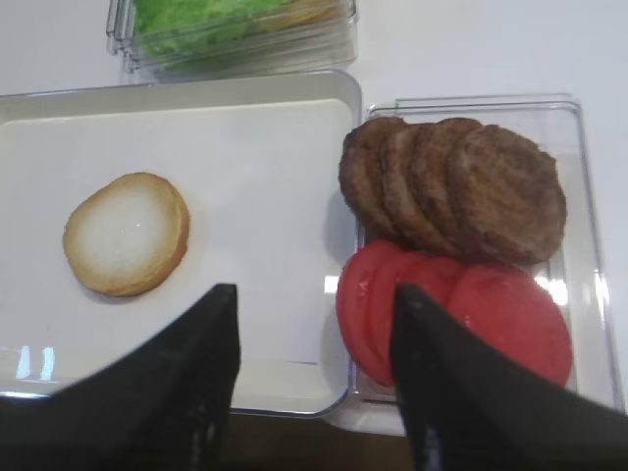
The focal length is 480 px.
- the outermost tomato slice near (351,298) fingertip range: 14.0 centimeters
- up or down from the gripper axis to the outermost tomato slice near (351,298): down
